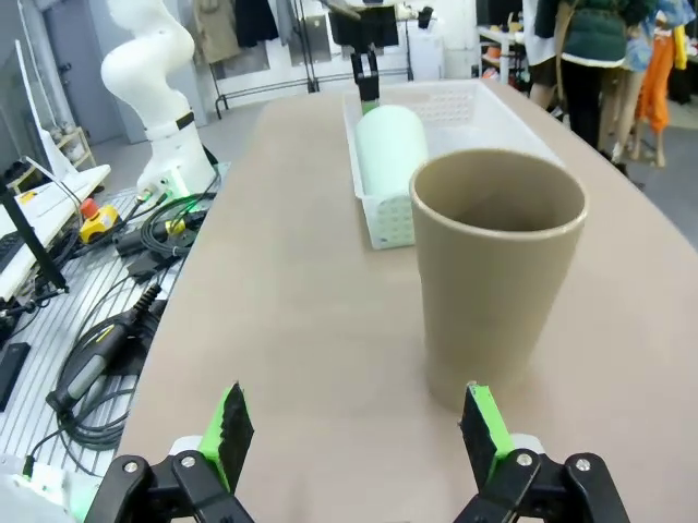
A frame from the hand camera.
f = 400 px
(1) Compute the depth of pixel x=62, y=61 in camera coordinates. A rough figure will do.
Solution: 3173mm.
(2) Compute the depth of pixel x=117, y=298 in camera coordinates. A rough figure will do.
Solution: 625mm.
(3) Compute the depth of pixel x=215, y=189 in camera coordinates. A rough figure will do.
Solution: 846mm.
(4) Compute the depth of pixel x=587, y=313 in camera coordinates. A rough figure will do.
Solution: 301mm.
